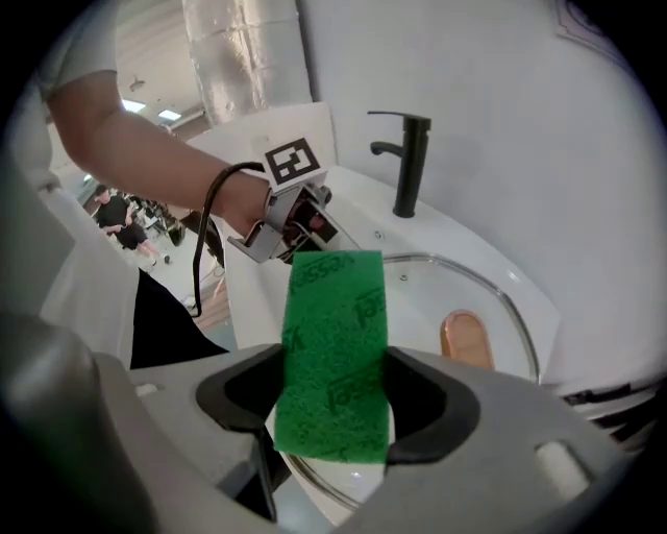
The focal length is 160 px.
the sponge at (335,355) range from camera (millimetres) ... 85
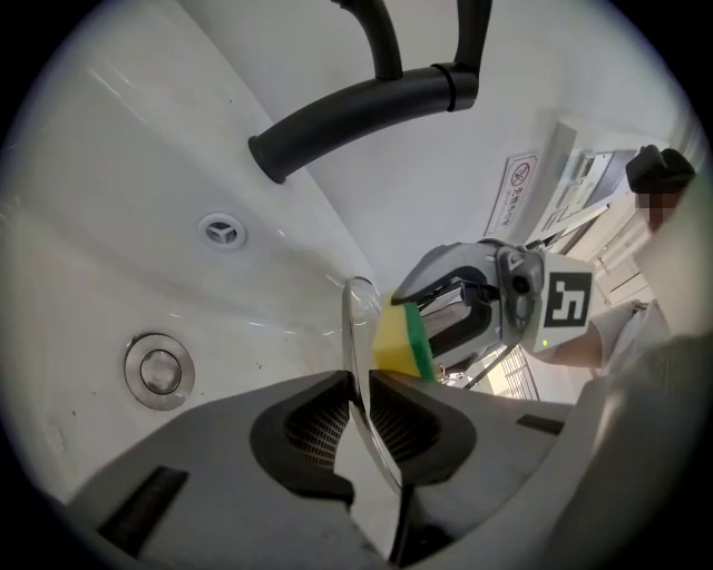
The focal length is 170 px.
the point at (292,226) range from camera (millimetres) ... 127
